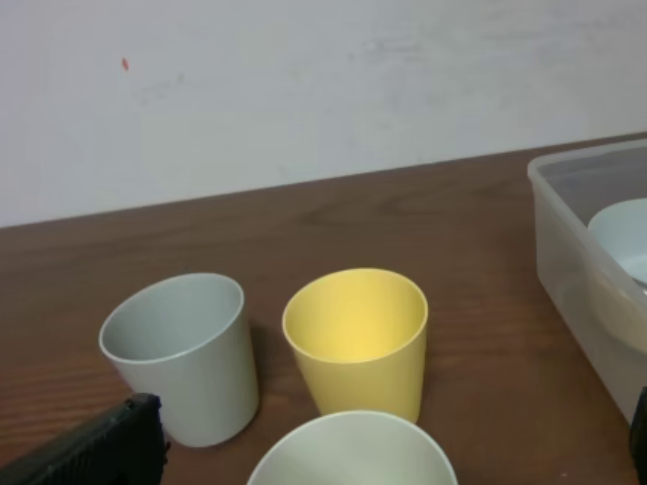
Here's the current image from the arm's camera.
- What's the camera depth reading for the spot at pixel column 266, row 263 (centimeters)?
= 46.9
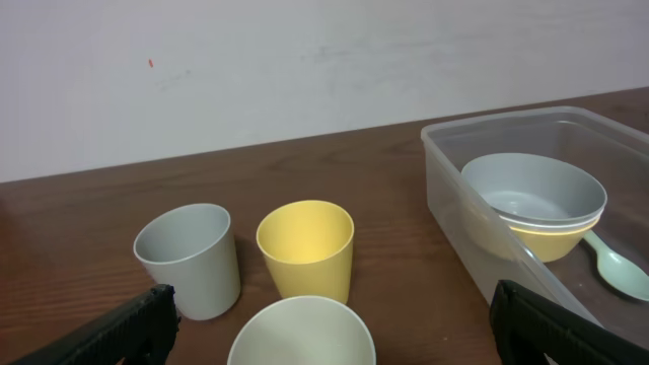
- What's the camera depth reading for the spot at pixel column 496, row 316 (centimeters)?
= 7.9
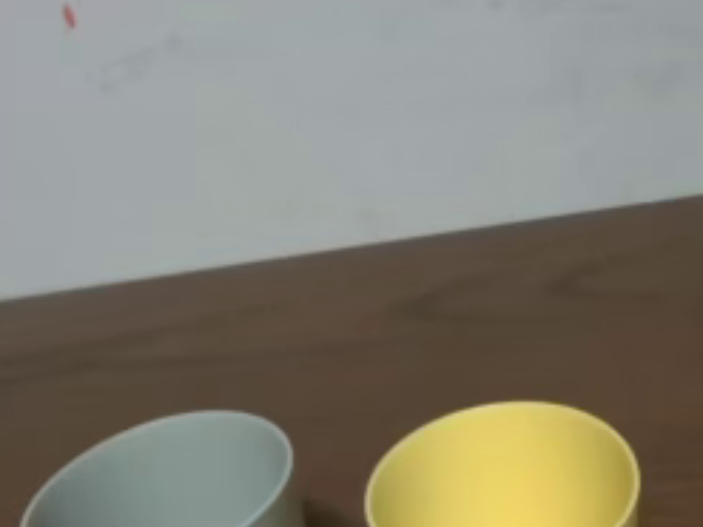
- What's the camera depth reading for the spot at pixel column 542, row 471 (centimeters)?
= 28.3
